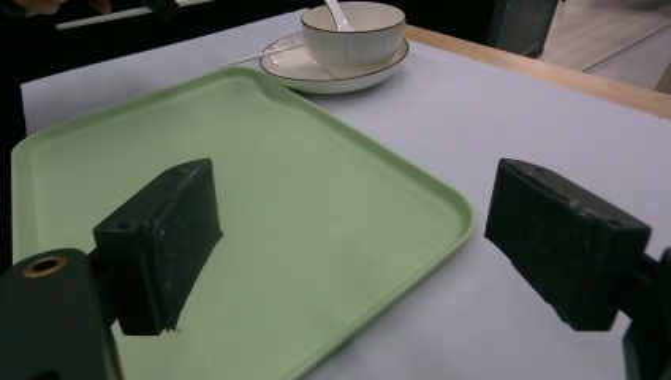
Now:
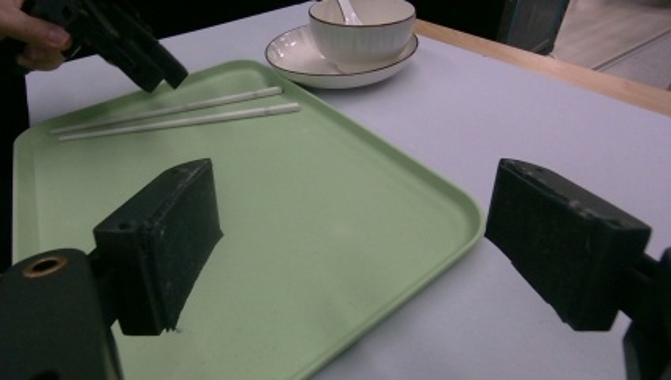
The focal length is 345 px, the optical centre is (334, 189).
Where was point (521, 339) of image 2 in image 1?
[512, 331]
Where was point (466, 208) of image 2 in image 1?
[458, 206]
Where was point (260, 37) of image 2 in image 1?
[254, 44]
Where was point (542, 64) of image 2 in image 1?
[531, 66]
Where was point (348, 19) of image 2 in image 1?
[340, 26]
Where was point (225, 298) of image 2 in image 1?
[224, 298]
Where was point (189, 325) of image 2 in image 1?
[189, 324]
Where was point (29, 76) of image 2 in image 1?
[24, 86]
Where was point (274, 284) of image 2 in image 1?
[272, 283]
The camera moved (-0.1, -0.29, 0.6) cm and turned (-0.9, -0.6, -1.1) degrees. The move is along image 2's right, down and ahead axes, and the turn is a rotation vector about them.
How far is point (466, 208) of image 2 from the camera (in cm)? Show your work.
Match in image 1: (458, 206)
Lens distortion: small
Corrected for the turn = (458, 206) rotated by (0.9, 0.6, 1.1) degrees = (462, 203)
Disparity in y = 203 − 208 = -5 px, too small to triangulate
Depth by eye ≈ 23.3 cm
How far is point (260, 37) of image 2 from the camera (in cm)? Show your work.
Match in image 1: (254, 44)
Lens distortion: small
Corrected for the turn = (254, 44) rotated by (0.9, 0.6, 1.1) degrees = (260, 36)
Disparity in y = 36 − 37 = -1 px, too small to triangulate
Depth by eye ≈ 55.6 cm
